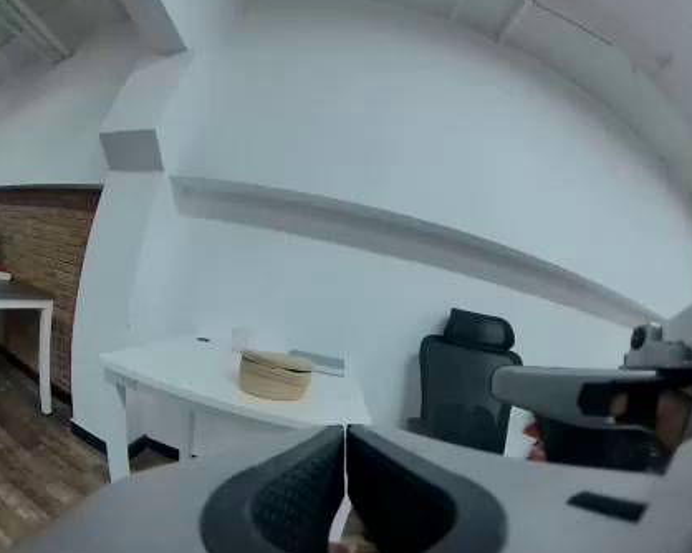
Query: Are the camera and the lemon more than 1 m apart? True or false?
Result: I don't see a lemon.
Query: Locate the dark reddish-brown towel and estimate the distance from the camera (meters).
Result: I can't spot any dark reddish-brown towel.
Query: Estimate depth: the surface at [449, 378].
Result: That's 0.995 m.
